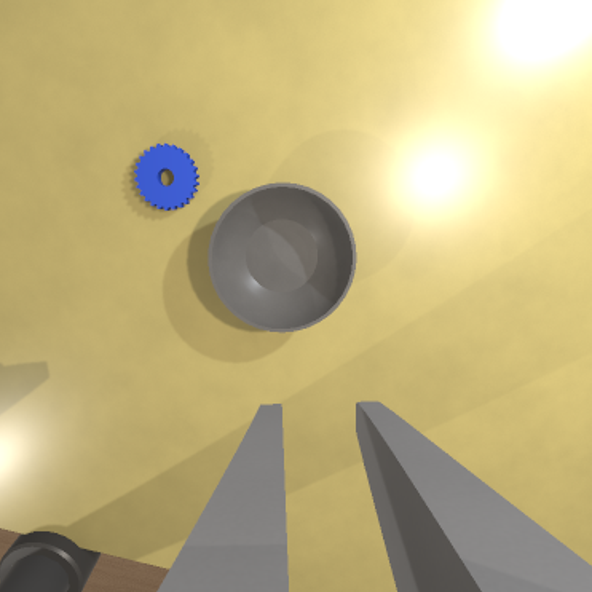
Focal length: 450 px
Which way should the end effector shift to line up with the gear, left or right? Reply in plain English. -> Left, as far as I can tell.
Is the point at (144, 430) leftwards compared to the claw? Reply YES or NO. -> YES.
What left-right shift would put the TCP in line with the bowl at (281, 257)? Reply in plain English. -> Estimate: 0.6cm to the left.
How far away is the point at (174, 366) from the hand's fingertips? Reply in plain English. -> 32.1cm, roughly.
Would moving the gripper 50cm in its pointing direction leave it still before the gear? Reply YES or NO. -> NO.
